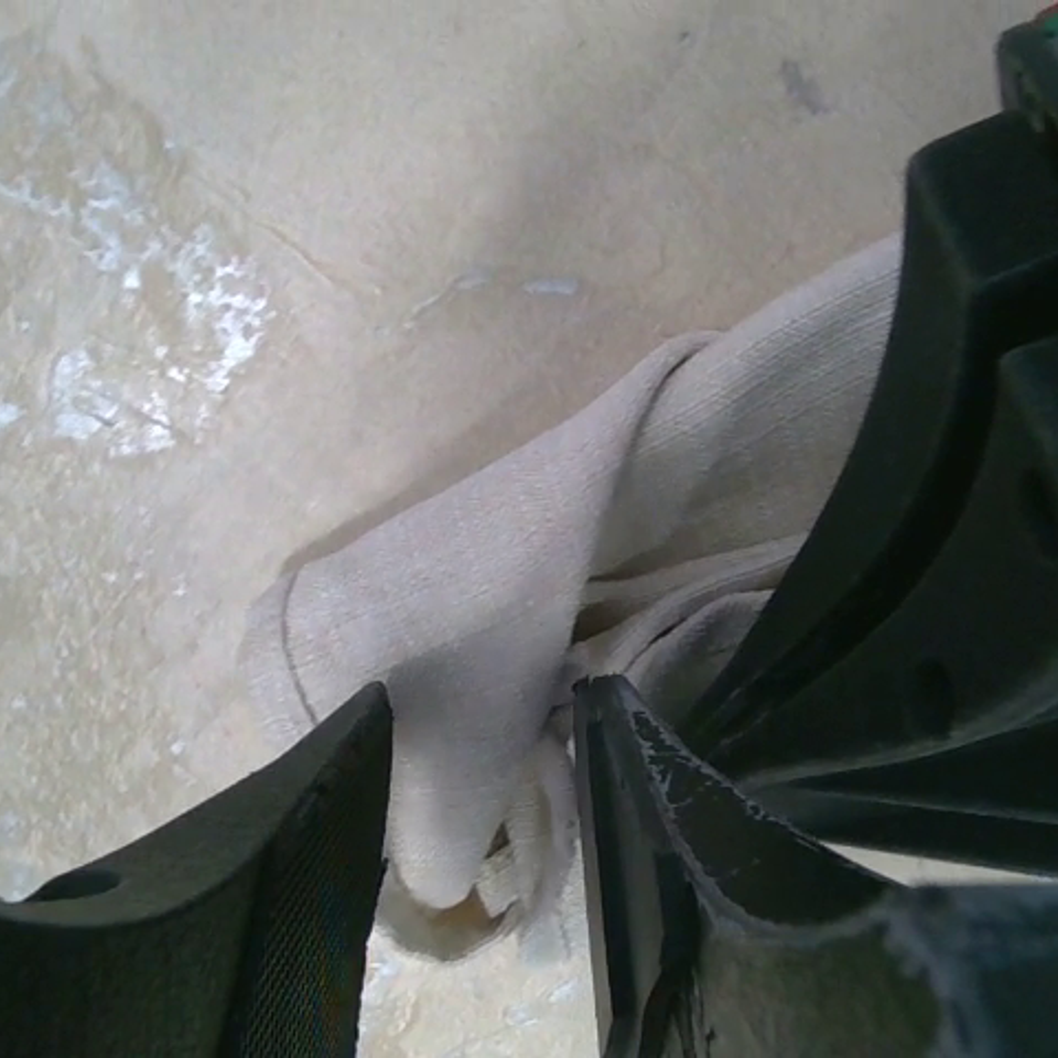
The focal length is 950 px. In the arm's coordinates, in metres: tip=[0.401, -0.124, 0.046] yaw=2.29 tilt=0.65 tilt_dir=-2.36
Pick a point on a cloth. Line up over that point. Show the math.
Cloth: at (594, 560)
Going straight down, the gripper lands at: (502, 683)
Error right in the picture ≈ 0.015 m
Error up in the picture ≈ 0.017 m
Picture right, in the arm's axes = (cos(yaw), sin(yaw)) = (cos(2.29), sin(2.29)) = (-0.659, 0.752)
Picture up, in the arm's axes = (-sin(yaw), cos(yaw)) = (-0.752, -0.659)
Move = error right × picture right + error up × picture up = 0.015 × (-0.659, 0.752) + 0.017 × (-0.752, -0.659) = (-0.023, 0.000) m
New position = tip + move = (0.401, -0.124) + (-0.023, 0.000) = (0.378, -0.124) m
Distance to move = √((-0.023)² + 0.000²) = 0.023 m
Lined up before the move (within 0.02 m)? 0.023 ≥ 0.02, so no
